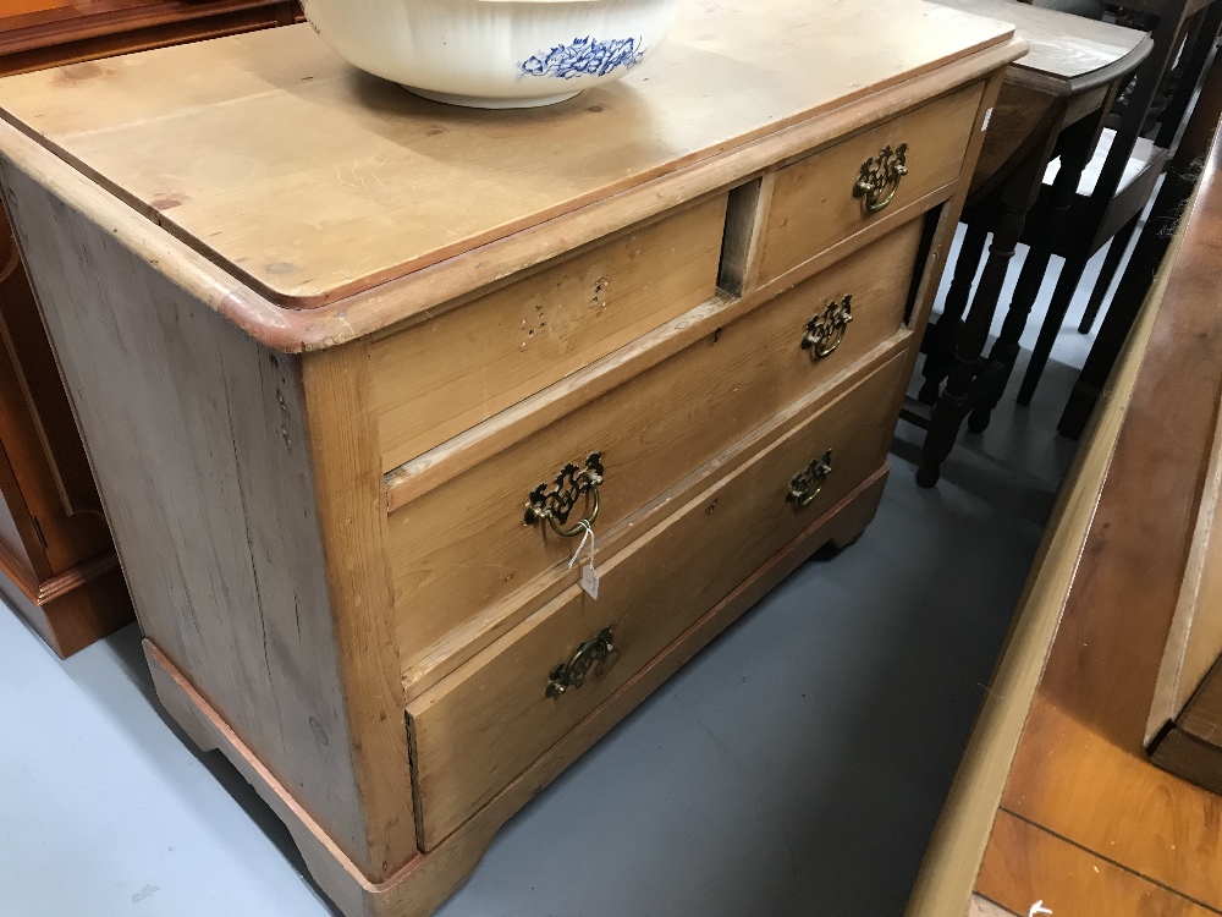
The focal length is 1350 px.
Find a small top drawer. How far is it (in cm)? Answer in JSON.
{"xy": [539, 329], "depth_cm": 134.1}
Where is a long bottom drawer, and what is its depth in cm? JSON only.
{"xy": [634, 608], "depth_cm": 173.6}
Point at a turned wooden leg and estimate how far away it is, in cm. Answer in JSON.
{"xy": [983, 312], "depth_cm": 229.7}
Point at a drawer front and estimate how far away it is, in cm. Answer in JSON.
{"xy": [636, 440], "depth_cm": 156.6}
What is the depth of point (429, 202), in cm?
125.5
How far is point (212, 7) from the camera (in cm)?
174.1
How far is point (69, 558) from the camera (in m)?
1.94
